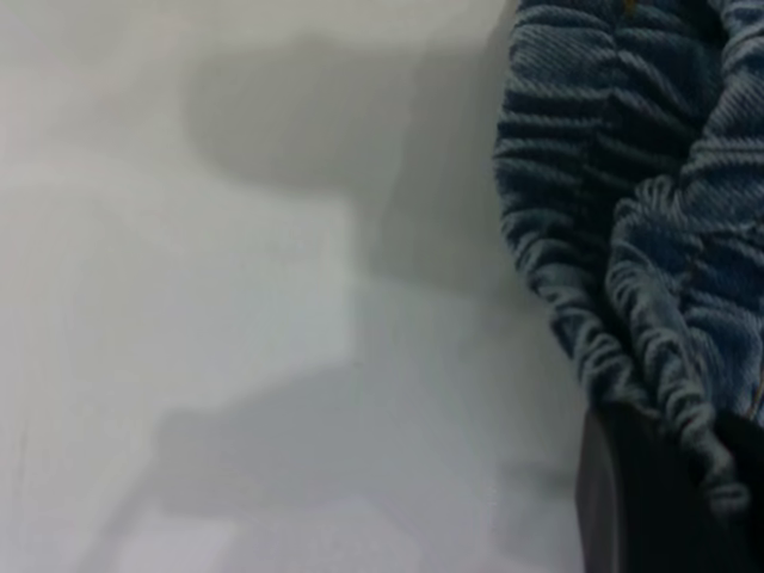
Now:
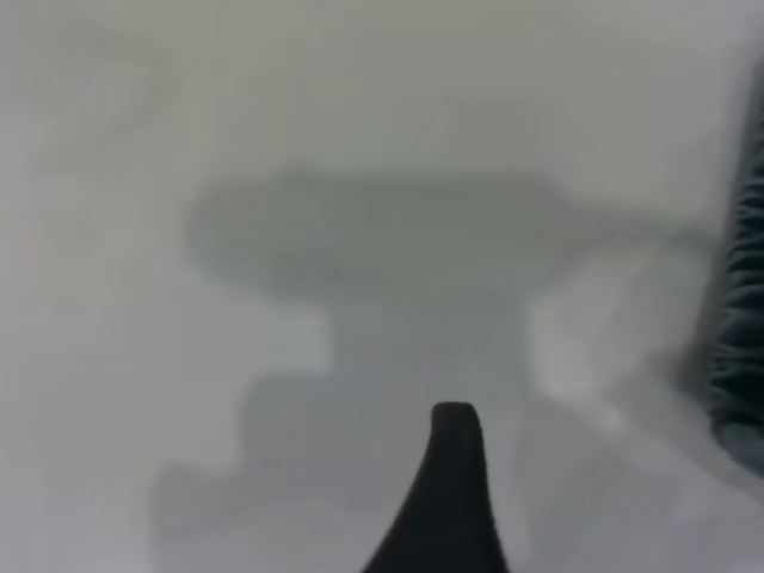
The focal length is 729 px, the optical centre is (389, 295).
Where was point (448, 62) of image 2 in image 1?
out of view
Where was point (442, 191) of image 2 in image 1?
out of view
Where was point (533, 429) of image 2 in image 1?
out of view
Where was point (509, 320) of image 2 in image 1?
out of view
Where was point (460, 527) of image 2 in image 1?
on the gripper
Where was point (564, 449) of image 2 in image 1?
out of view
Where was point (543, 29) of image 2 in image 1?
out of view
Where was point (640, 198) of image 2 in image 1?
out of view
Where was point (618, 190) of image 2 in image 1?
out of view
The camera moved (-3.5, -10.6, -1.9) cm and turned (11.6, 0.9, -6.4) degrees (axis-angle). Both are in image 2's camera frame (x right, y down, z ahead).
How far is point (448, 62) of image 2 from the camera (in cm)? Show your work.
Match in image 1: out of view, so can't triangulate
Estimated depth ≈ 18.3 cm
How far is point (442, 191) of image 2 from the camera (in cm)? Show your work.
Match in image 1: out of view, so can't triangulate
Estimated depth ≈ 18.1 cm
